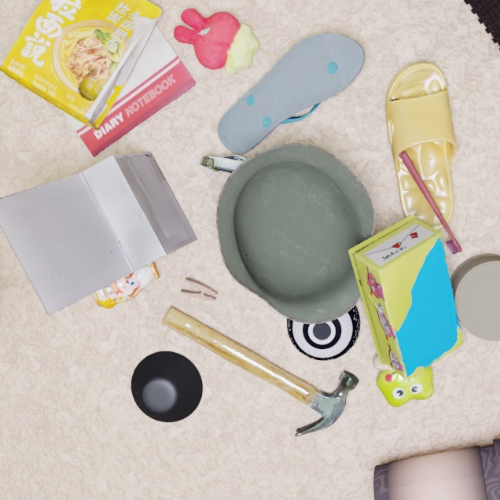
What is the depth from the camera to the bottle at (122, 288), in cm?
117.6
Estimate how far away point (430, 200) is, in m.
1.09
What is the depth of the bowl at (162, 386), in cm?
119.2
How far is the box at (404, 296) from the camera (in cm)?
106.7
